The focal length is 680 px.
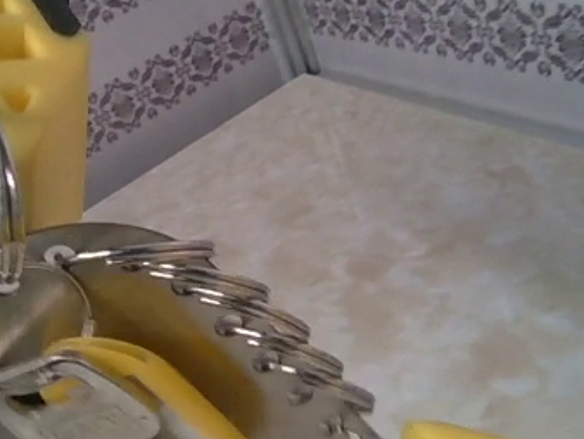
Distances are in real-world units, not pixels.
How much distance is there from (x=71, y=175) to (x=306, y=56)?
833 mm

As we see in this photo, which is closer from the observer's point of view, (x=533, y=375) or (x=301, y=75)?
(x=533, y=375)

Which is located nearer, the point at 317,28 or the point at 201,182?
the point at 201,182

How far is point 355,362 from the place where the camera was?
0.480 meters

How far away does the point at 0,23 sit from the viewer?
0.330 feet

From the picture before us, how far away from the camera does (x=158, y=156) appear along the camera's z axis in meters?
0.860

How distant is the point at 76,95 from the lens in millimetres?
100

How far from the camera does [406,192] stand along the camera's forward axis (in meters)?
0.617

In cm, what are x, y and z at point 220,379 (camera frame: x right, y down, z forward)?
(-1.3, 2.7, 11.7)

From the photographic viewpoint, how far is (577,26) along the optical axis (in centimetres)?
57.5

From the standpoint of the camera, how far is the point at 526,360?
44.4 cm

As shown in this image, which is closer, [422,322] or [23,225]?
[23,225]

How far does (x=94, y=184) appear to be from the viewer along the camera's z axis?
31.96 inches

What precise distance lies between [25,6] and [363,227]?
0.501 m

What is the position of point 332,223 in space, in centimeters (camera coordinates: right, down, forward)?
(3.4, 0.3, 61.2)

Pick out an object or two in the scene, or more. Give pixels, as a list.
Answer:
- keyring (209,296)

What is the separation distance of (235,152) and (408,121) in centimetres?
19.3

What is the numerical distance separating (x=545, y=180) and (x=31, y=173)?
1.783 ft
